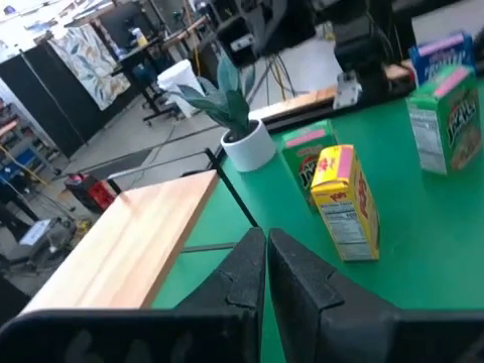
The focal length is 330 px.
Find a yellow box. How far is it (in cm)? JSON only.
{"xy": [341, 193], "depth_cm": 33.6}
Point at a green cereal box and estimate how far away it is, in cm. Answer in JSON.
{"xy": [445, 101], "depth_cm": 37.7}
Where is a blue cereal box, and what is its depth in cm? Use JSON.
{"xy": [436, 54], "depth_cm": 46.9}
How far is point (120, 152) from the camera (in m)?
4.548
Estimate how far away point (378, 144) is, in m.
0.558
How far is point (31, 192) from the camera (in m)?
3.637
